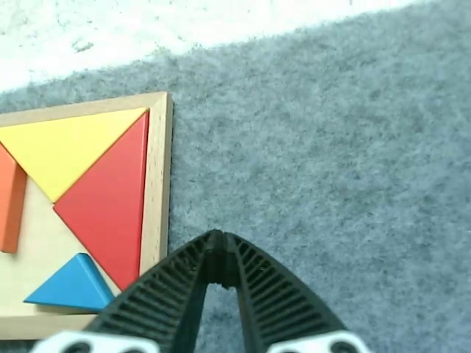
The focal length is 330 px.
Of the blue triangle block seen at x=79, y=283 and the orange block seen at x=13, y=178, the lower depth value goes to the blue triangle block.
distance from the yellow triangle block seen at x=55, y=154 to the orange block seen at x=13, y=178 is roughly 1.0 inches
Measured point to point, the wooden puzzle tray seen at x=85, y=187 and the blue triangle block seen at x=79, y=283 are 1.8 inches apart.
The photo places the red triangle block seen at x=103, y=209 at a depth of 6.4 inches.
